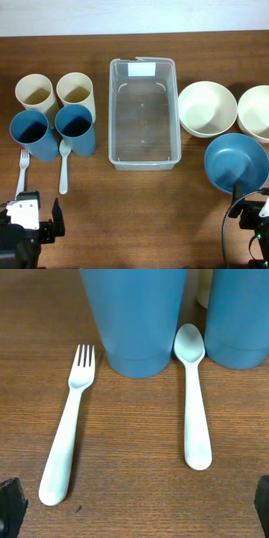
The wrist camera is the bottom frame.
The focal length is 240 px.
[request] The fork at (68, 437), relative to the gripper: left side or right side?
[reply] left
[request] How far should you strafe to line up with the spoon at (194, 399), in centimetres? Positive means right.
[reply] 4.9
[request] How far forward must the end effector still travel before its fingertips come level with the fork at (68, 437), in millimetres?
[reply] 104
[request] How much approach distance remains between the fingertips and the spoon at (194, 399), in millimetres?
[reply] 134
